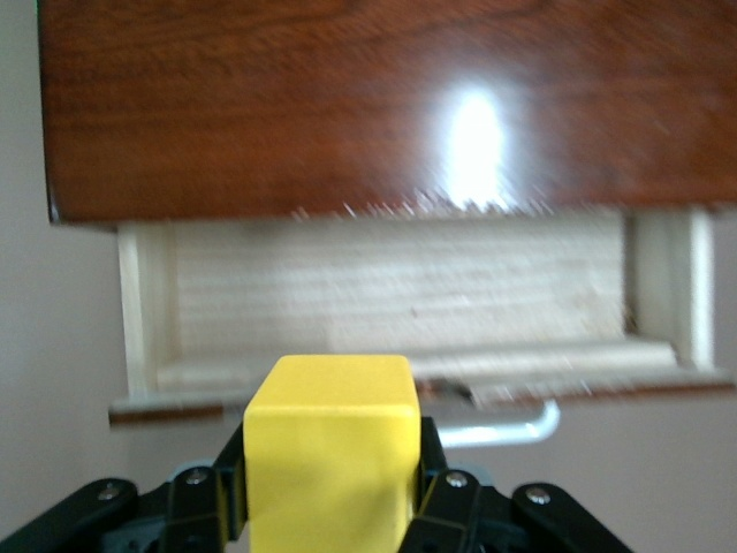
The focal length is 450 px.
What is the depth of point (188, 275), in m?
0.289
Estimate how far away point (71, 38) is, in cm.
19.5
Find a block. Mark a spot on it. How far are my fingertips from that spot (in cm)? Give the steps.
Where the fingertips would meet: pixel (342, 440), depth ≈ 16.4 cm
Block: pixel (331, 421), depth ≈ 12.4 cm
Ahead = object depth − fingertip depth = 12.4 − 16.4 = -4.0 cm
Right of the fingertips ≈ 0.0 cm
Down from the fingertips ≈ -2.0 cm
Straight-line distance = √(ahead² + right² + down²) = √((-4.0)² + 0.0² + (-2.0)²) = 4.5 cm
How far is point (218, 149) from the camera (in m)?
0.202
